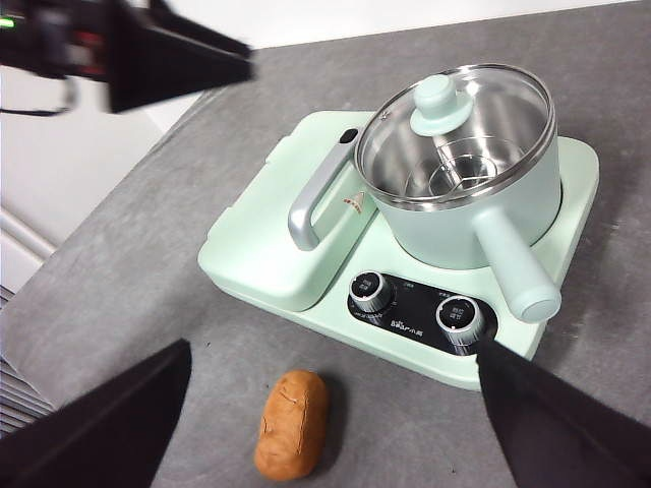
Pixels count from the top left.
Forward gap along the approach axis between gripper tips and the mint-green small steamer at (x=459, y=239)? 227 mm
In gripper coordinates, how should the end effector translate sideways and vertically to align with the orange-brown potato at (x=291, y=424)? 35 mm to the left, then 204 mm down
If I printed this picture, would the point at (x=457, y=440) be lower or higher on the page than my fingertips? lower
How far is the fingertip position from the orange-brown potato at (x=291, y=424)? 283 mm
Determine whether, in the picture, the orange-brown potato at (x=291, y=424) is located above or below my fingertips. below
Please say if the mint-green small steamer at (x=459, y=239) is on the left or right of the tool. right
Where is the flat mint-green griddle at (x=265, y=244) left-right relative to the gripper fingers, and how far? 69 mm to the left
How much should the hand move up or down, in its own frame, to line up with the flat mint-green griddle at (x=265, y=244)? 98 mm down
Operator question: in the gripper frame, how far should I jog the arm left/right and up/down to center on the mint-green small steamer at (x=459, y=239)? 97 mm to the right, then 54 mm down
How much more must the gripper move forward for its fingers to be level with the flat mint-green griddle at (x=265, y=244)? 328 mm
